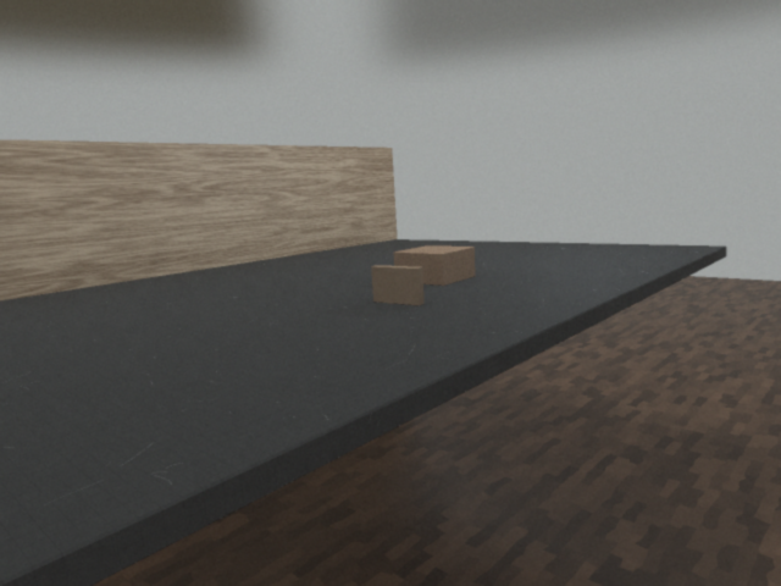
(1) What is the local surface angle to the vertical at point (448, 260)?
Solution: 0 degrees
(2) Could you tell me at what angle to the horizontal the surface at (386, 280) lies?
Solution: 90 degrees
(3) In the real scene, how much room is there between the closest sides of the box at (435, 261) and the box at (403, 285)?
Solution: 16.8 cm
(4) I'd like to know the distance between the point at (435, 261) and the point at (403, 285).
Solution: 19.1 cm
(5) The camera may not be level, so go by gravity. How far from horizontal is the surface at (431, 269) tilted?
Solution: 90 degrees
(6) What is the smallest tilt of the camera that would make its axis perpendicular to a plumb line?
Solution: 10 degrees
